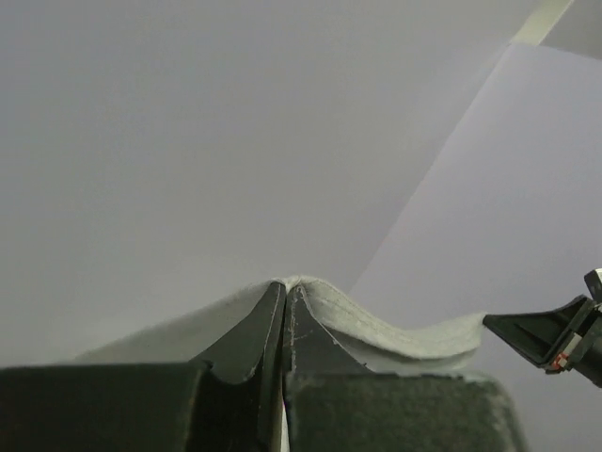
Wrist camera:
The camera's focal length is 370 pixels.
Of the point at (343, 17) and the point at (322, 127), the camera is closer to the point at (343, 17).
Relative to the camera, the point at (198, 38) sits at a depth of 40 centimetres.
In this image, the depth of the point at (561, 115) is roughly 77 centimetres.
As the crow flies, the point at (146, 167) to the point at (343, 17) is 33 centimetres.
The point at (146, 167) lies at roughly 45 centimetres from the camera.
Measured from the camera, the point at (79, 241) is 45 centimetres away.
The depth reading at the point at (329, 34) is 50 centimetres.
